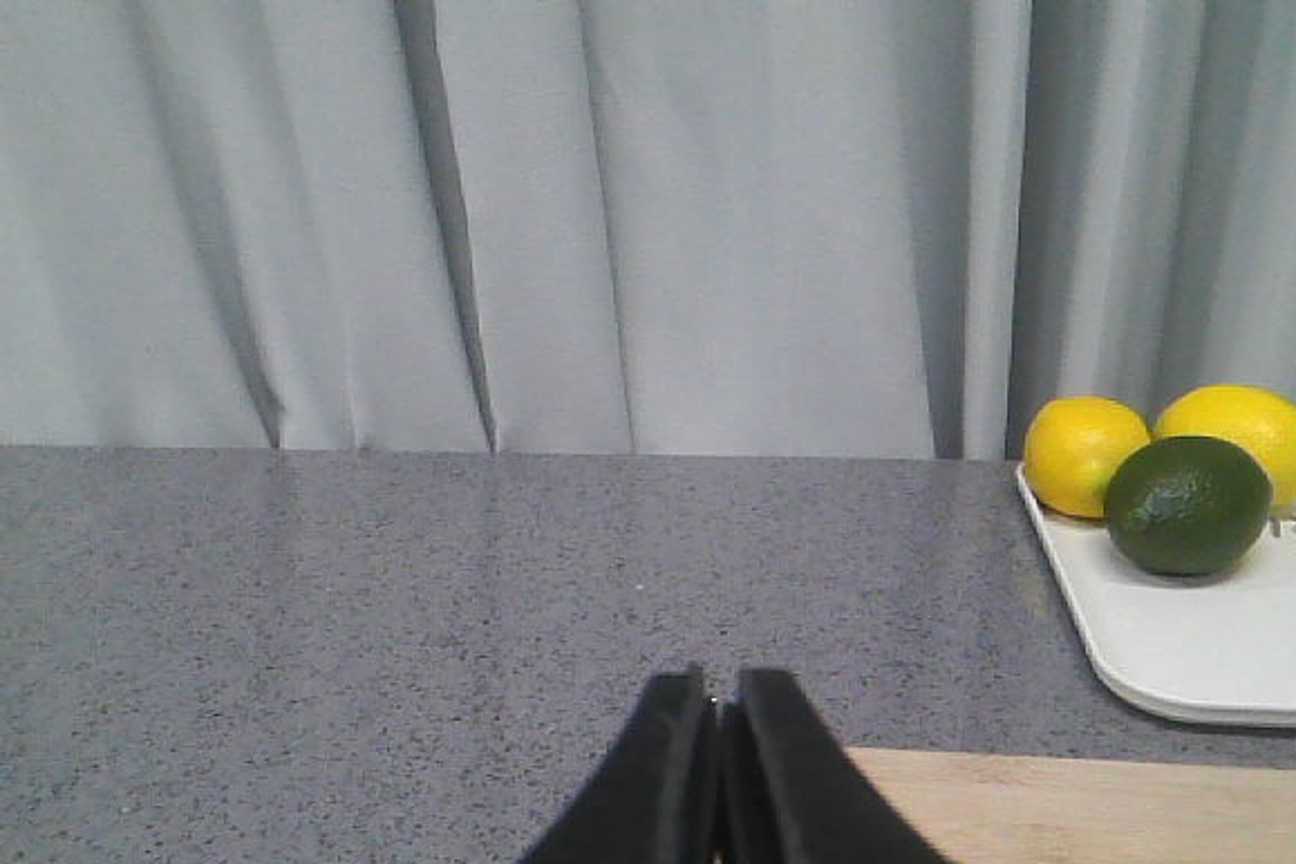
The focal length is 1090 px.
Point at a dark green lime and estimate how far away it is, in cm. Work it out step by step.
Pixel: (1187, 502)
Endpoints: (1188, 437), (1188, 574)
Size in the image = 574 − 437 = 137 px
Real size ≈ 6.4 cm
Distance from the camera = focal length × real size / size in the image = 1090 × 6.4 / 137 = 50.9 cm
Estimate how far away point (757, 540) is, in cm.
58.4
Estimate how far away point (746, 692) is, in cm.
11.4
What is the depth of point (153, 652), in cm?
48.0
